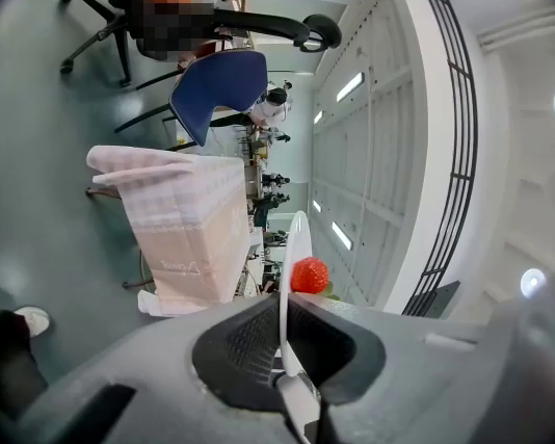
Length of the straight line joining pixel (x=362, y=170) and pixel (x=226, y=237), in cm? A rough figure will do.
roughly 318 centimeters
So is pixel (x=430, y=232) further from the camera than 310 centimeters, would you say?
Nope
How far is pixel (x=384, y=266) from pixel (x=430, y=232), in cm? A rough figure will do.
Around 109 centimeters.
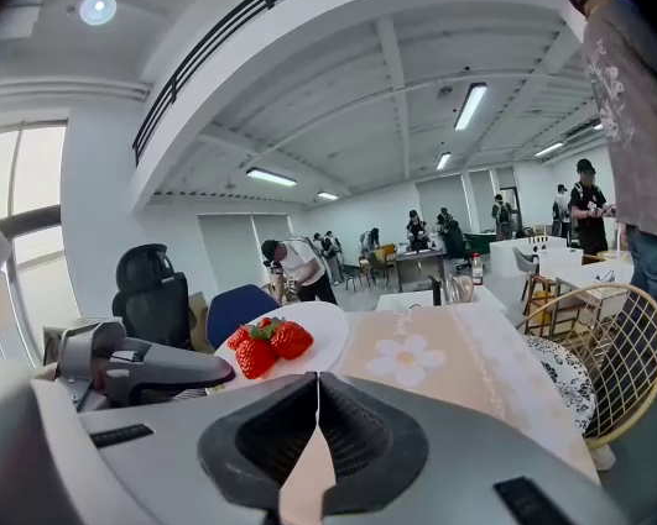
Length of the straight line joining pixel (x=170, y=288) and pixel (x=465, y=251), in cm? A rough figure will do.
roughly 486 centimeters
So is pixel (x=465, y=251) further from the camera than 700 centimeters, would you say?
Nope
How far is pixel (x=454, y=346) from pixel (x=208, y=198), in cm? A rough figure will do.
Around 438 centimeters.
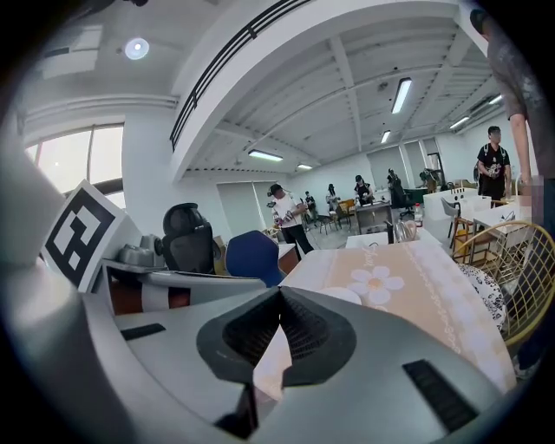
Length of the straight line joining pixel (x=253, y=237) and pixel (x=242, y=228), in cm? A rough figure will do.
roughly 325 centimeters
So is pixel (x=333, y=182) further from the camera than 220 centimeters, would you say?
Yep
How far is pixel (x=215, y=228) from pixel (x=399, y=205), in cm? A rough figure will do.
Around 540 centimeters.
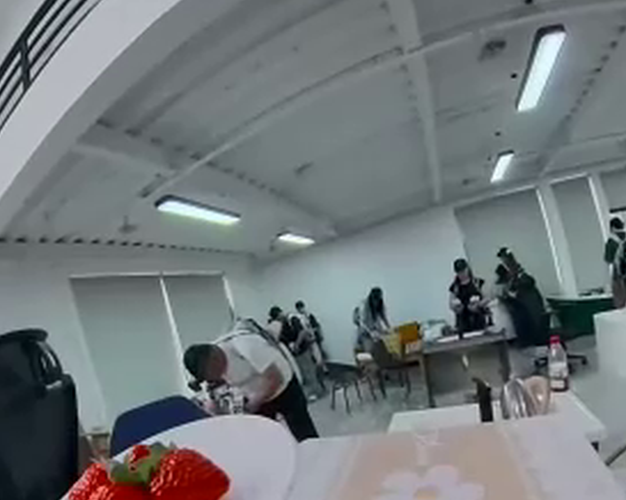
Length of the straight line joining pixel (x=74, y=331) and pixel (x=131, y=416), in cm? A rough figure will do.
roughly 297 centimeters
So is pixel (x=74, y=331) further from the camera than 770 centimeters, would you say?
Nope
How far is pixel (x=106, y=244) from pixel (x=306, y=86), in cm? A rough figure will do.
Around 300 centimeters.
